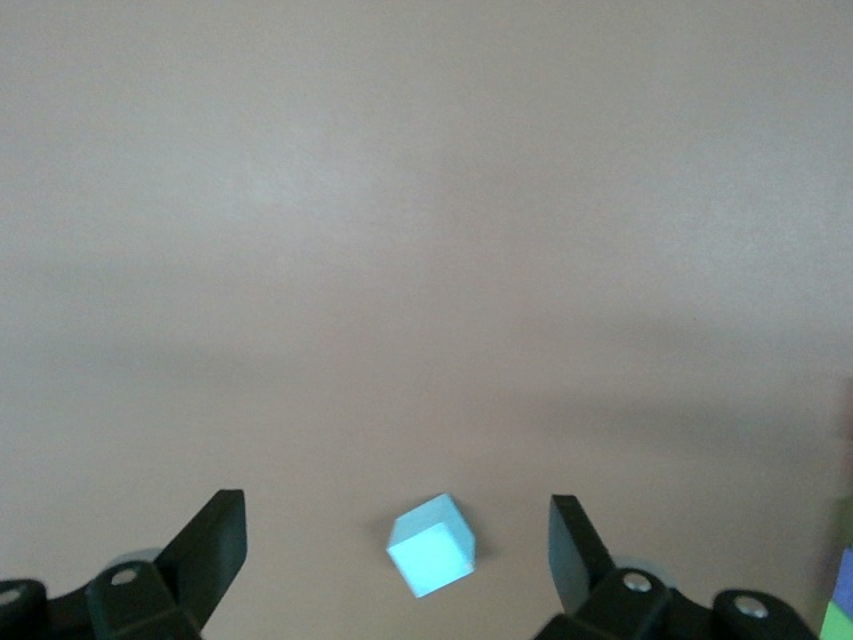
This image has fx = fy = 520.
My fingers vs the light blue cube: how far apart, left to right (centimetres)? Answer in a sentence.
Laterally, the light blue cube lies away from the gripper tips by 1.0 cm right.
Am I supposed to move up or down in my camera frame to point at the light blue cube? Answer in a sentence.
As shown by the wrist cam, the gripper reaches the light blue cube in aim by moving down.
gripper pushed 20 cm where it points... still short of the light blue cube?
Yes
